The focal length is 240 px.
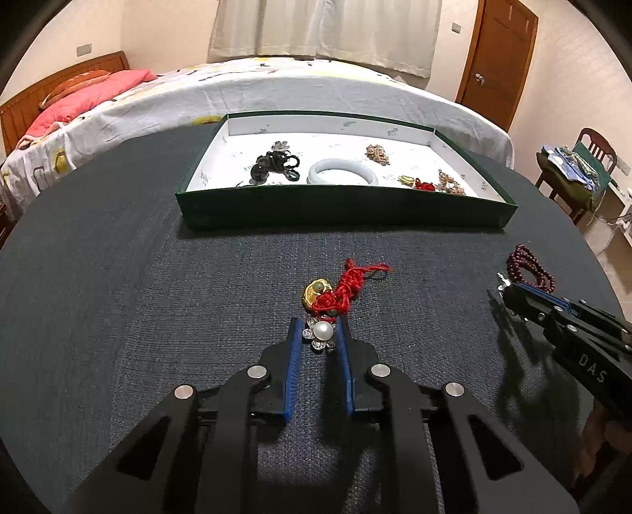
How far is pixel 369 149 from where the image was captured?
0.28 meters

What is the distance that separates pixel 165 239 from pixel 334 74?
1.857ft

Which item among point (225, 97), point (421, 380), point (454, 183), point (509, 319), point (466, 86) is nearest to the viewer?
point (421, 380)

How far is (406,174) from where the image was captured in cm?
26.1

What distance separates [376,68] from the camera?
4.401 ft

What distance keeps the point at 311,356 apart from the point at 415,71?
2.11 m

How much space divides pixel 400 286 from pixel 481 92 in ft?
8.08

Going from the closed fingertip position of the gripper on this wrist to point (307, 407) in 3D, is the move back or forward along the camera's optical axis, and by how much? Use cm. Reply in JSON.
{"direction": "back", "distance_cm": 2.7}

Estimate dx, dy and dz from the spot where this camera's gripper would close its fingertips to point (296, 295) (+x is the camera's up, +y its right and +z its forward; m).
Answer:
(0.016, -0.013, 0.014)

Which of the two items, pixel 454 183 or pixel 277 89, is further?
pixel 277 89

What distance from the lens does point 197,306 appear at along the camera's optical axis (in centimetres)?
13.2

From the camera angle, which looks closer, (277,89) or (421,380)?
(421,380)

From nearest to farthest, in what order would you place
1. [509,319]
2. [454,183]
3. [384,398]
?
[384,398] < [509,319] < [454,183]

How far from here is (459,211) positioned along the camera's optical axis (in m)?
0.19

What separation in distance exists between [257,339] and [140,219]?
16.5 cm

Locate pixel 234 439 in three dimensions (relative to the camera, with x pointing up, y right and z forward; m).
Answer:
(-0.042, -0.020, 0.045)

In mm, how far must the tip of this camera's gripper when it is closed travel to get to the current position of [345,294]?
24

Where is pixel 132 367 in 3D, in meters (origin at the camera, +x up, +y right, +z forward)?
(-0.059, -0.108, 0.099)

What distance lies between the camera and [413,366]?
0.396ft

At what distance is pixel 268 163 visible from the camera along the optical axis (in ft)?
0.71

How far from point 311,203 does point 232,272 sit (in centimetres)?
7.2

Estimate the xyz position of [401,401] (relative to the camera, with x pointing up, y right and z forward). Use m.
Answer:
(-0.041, 0.025, 0.062)

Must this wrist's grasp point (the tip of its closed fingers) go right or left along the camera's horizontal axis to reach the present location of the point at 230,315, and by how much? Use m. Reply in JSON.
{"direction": "left", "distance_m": 0.051}

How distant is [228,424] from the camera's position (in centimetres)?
4.9

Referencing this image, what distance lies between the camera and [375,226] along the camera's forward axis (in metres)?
0.19

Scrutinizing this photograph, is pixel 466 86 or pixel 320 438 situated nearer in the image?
pixel 320 438

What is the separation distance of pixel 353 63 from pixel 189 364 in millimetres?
1954
